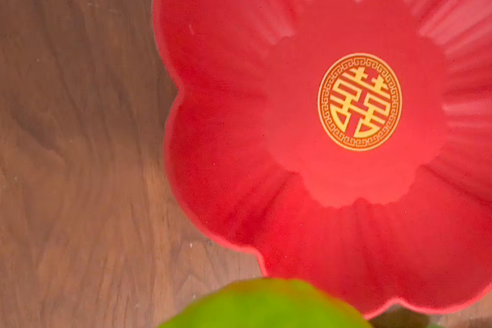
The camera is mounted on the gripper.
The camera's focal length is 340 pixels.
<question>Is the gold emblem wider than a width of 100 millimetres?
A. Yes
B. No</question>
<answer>B</answer>
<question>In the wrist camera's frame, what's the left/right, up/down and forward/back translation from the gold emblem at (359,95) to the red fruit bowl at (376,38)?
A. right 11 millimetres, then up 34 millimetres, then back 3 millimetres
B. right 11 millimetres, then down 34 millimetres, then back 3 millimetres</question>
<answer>A</answer>
